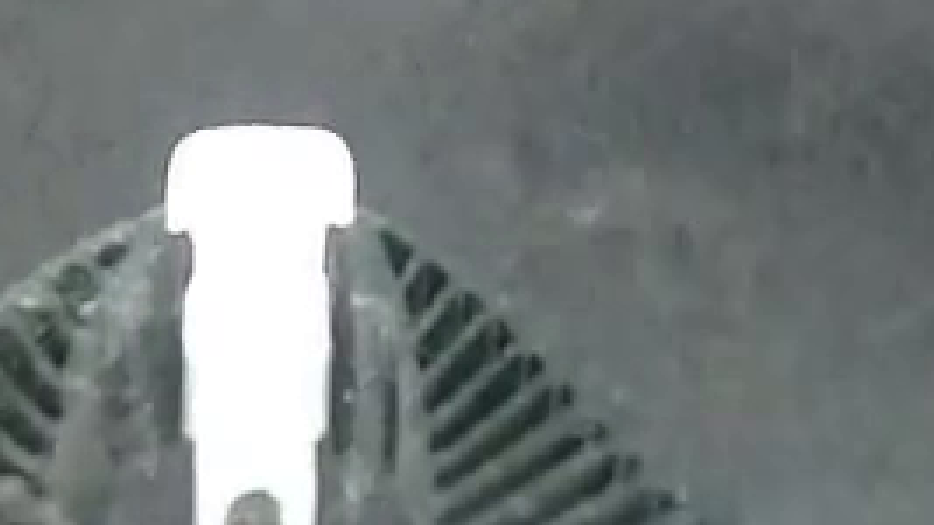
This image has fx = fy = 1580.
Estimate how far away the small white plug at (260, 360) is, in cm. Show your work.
Real span ≈ 2.9 cm
Edge pixels: (260, 127), (260, 491)
Apparent span = 491 − 127 = 364 px
Depth = focal length × real span / apparent span = 1580 × 2.9 / 364 = 12.6 cm
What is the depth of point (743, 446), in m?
0.22
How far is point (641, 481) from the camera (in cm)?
9.7
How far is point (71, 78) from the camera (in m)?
0.20
